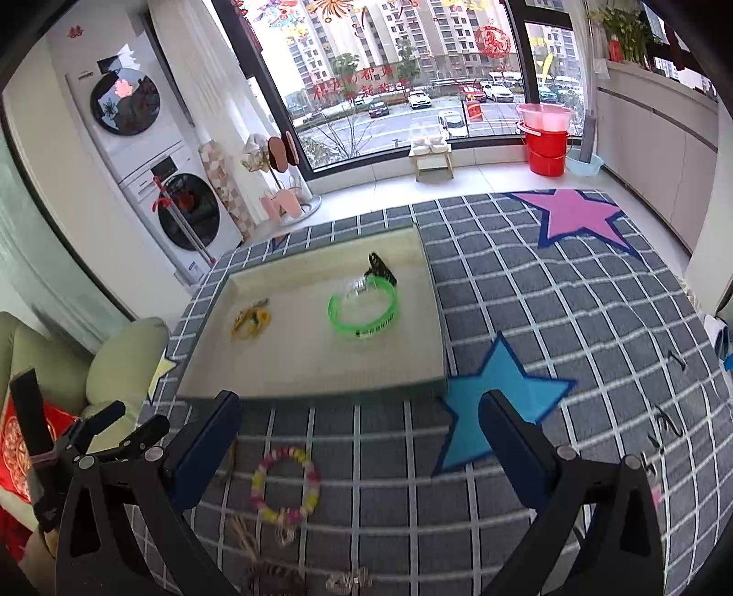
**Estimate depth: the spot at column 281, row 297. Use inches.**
around 14.3 inches

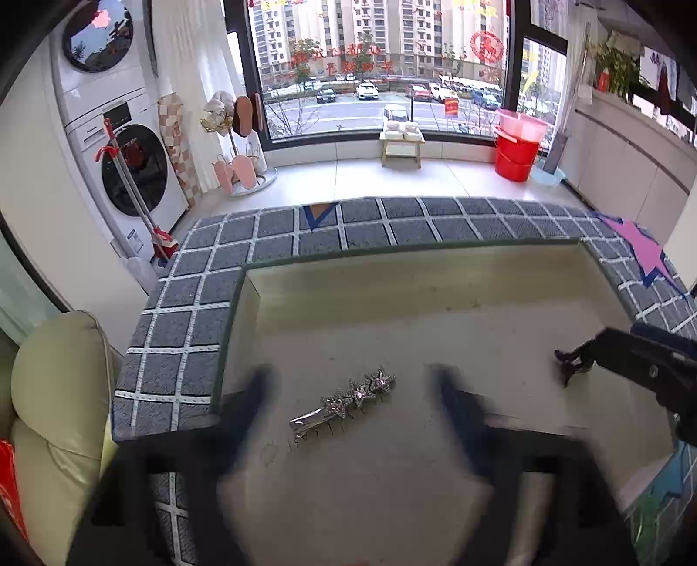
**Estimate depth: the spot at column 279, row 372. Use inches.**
around 6.2 inches

